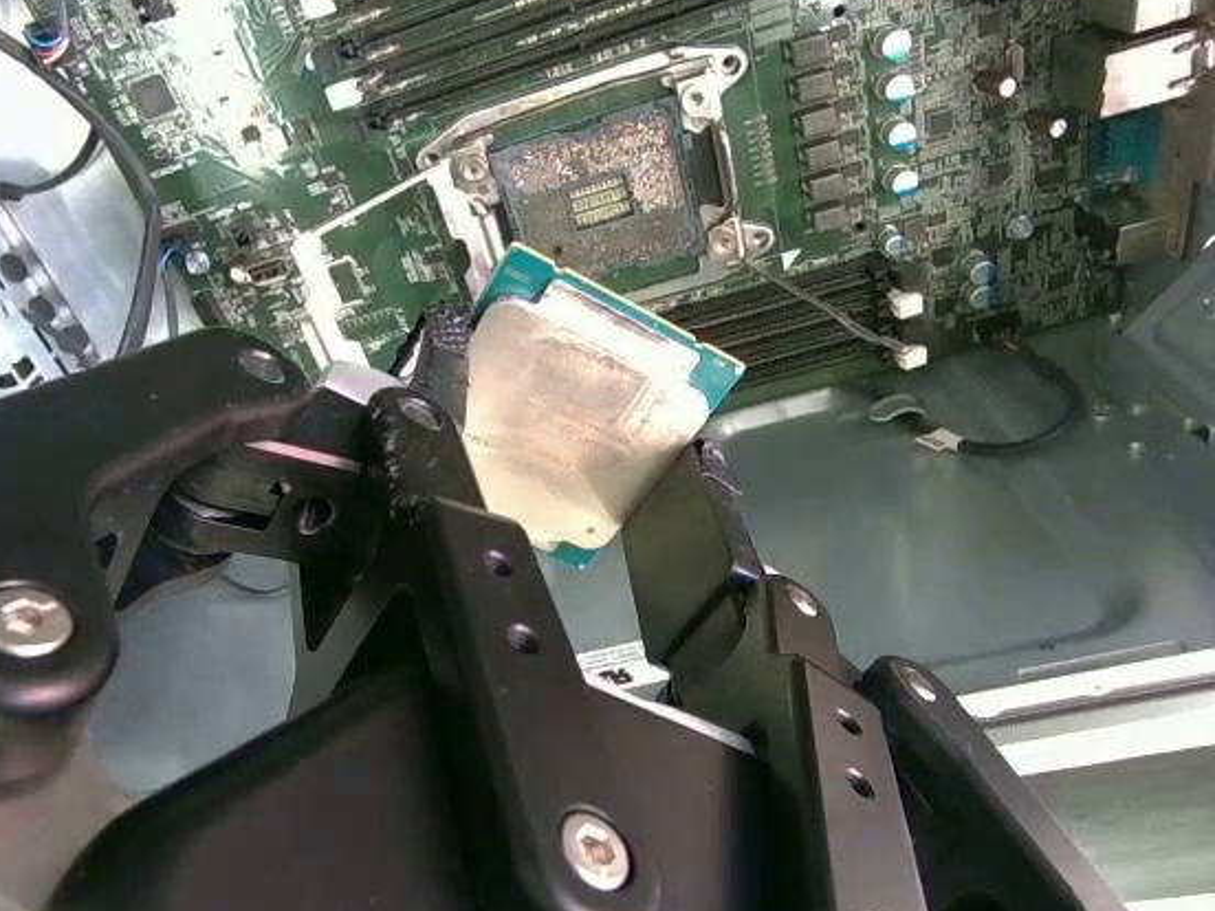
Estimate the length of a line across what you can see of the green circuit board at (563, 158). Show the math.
Real size ≈ 30.7 cm
Endpoints: (148, 158), (1152, 158)
Size in the image = 1152 - 148 = 1004 px
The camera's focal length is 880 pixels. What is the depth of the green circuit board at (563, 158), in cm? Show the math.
Distance from the camera = focal length × real size / size in the image = 880 × 30.7 / 1004 = 26.9 cm
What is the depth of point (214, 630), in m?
0.318
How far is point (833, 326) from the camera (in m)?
0.301
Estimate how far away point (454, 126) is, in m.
0.266
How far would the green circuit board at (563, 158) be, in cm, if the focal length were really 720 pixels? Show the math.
Distance from the camera = focal length × real size / size in the image = 720 × 30.7 / 1004 = 22.0 cm
